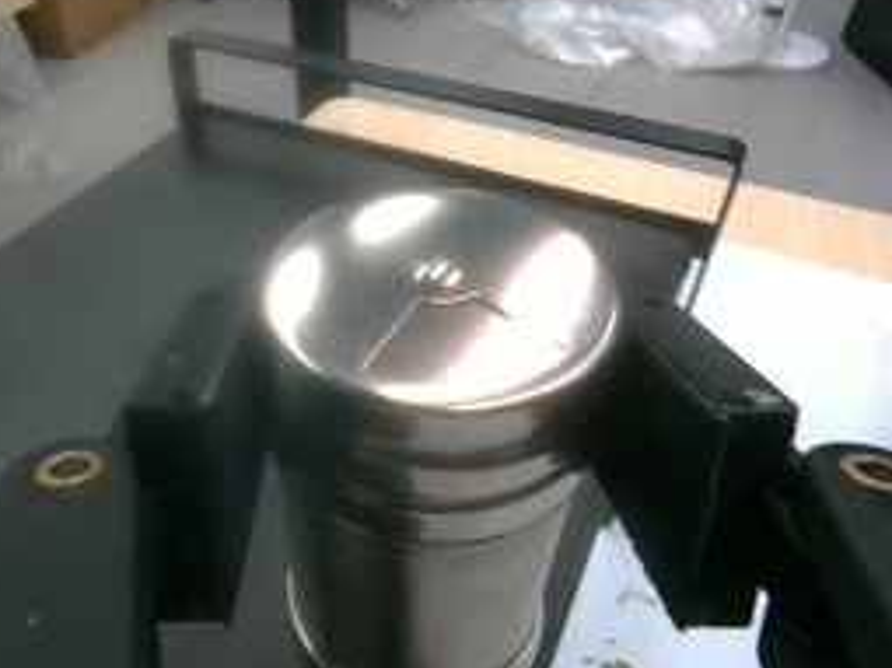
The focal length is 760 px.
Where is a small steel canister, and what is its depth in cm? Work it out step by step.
Location: (439, 299)
Endpoints: (281, 416), (570, 488)
Apparent size = sqrt((570 - 281)^2 + (488 - 416)^2) = 298 px
True size: about 3.0 cm
Distance from the camera = focal length * true size / apparent size = 760 * 3.0 / 298 = 7.7 cm
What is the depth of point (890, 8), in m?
2.115
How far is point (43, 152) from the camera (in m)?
1.685
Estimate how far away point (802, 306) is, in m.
0.443
